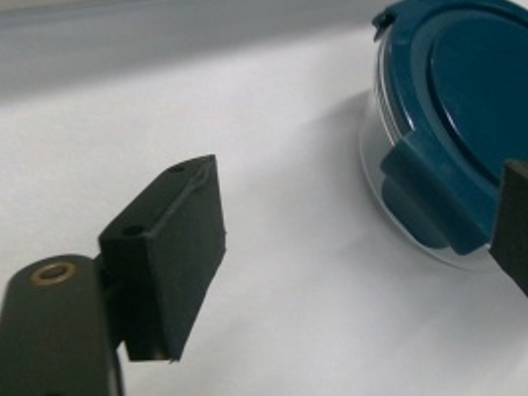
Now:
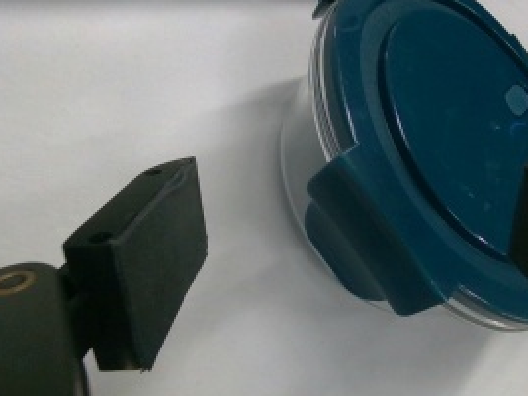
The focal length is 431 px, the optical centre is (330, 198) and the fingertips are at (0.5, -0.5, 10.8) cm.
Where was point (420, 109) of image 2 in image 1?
[464, 98]
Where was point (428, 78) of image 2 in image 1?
[470, 74]
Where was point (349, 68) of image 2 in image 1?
[402, 75]
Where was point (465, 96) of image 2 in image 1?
[505, 83]
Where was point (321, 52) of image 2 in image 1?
[381, 67]
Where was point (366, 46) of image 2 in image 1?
[416, 56]
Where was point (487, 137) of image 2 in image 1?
[527, 113]
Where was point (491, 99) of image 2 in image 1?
out of view
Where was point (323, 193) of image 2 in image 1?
[393, 170]
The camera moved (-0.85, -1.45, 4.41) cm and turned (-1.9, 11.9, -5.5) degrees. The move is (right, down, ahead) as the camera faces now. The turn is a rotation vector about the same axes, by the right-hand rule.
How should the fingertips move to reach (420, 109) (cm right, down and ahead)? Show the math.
Match in image 1: (464, 98)
Lens distortion: small
Corrected for the turn = (464, 98) rotated by (1.9, -11.9, 5.5) degrees = (380, 96)
Disparity in x = 380 - 420 = -40 px
Pixels from centre = 380 - 330 = 50 px
Depth = (focal length · move right - pixels from centre · move ahead) / disparity = (431 · (-0.85) - 50 · 4.41) / (-40) = (-366.35 - 220.5) / (-40) = -586.85 / (-40) = 14.7 cm
Right of the camera = (x - centre x) · depth / focal length = (420 - 330) · 14.7 / 431 = 3.1 cm
Down from the camera = (y - centre y) · depth / focal length = (109 - 198) · 14.7 / 431 = -3.0 cm
From the fingertips = (right, down, depth) - fingertips = (3.1, -3.0, 14.7) - (0.5, -0.5, 10.8) = (2.6, -2.5, 3.9) cm
Between the fingers? no
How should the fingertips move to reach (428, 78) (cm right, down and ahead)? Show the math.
Match in image 1: (470, 74)
Lens distortion: small
Corrected for the turn = (470, 74) rotated by (1.9, -11.9, 5.5) degrees = (388, 74)
Disparity in x = 388 - 428 = -40 px
Pixels from centre = 388 - 330 = 58 px
Depth = (focal length · move right - pixels from centre · move ahead) / disparity = (431 · (-0.85) - 58 · 4.41) / (-40) = (-366.35 - 255.78) / (-40) = -622.13 / (-40) = 15.6 cm
Right of the camera = (x - centre x) · depth / focal length = (428 - 330) · 15.6 / 431 = 3.5 cm
Down from the camera = (y - centre y) · depth / focal length = (78 - 198) · 15.6 / 431 = -4.3 cm
From the fingertips = (right, down, depth) - fingertips = (3.5, -4.3, 15.6) - (0.5, -0.5, 10.8) = (3.0, -3.8, 4.8) cm
Between the fingers? no
